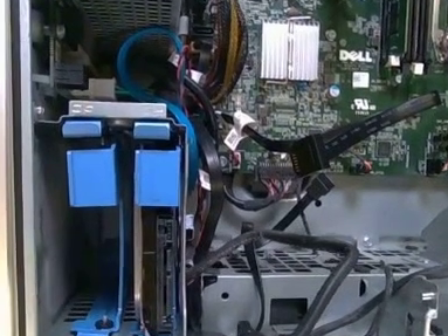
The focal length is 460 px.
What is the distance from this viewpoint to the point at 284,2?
361 mm

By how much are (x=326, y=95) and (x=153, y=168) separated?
19.5cm

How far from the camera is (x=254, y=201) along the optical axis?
1.155 feet

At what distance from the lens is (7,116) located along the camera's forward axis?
0.355m

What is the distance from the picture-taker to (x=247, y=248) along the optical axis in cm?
28.3

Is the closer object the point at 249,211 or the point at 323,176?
the point at 323,176

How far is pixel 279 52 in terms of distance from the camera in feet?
1.157

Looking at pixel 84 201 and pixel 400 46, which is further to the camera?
pixel 400 46

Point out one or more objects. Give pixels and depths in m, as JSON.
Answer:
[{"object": "disk", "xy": [156, 269], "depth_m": 0.221}]

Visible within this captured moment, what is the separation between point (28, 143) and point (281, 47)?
216 mm

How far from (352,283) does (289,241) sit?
0.076 metres

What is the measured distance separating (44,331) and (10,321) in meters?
0.168

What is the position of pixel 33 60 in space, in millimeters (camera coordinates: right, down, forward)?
(-81, -46, 200)

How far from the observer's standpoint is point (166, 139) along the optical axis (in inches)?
8.41

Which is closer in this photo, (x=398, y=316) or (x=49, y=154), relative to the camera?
(x=49, y=154)

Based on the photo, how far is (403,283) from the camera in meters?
0.263

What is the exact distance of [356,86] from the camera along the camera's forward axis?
1.212 feet

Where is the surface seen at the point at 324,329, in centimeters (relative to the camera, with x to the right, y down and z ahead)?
(6.1, 9.8, 27.3)
